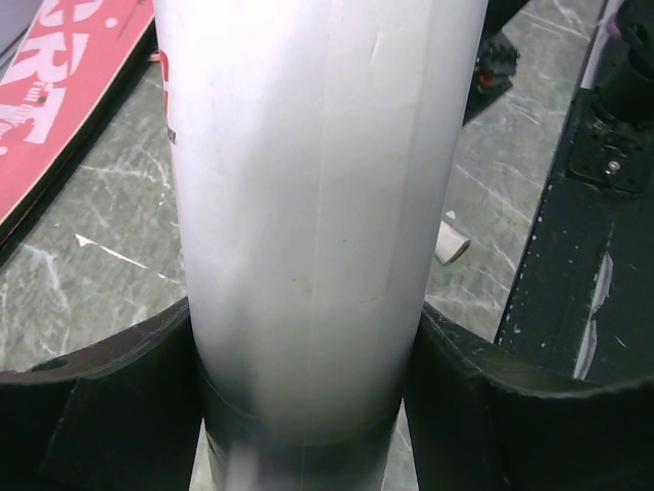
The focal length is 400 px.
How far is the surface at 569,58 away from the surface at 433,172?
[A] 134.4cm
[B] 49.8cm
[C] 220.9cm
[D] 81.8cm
B

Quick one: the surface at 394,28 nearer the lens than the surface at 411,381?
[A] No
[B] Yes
B

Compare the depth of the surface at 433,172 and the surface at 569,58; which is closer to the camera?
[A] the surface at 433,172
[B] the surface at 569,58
A

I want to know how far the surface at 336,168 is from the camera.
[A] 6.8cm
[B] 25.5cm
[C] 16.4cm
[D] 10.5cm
A

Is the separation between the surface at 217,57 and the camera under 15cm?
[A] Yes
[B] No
A

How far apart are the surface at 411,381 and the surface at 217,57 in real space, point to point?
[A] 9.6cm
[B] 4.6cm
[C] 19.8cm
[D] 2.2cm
A

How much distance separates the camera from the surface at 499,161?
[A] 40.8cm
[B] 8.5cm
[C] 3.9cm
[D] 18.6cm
A

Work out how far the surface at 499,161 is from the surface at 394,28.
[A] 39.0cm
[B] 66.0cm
A

